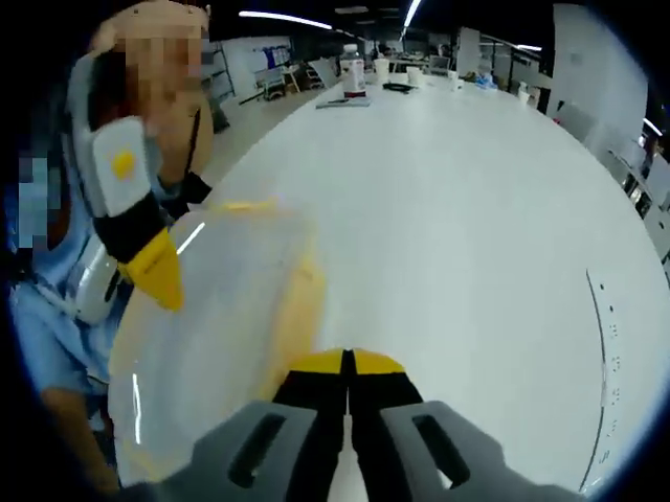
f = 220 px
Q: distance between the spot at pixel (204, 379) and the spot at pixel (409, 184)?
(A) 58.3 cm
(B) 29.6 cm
(B) 29.6 cm
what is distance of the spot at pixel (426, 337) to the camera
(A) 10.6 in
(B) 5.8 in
(B) 5.8 in
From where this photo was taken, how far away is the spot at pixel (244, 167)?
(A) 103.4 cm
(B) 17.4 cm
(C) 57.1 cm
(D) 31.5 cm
(D) 31.5 cm
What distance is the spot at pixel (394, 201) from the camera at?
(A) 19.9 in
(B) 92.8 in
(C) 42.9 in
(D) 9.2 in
(D) 9.2 in
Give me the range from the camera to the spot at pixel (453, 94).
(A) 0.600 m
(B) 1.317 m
(A) 0.600 m
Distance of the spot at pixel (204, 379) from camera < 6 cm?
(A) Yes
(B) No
(B) No
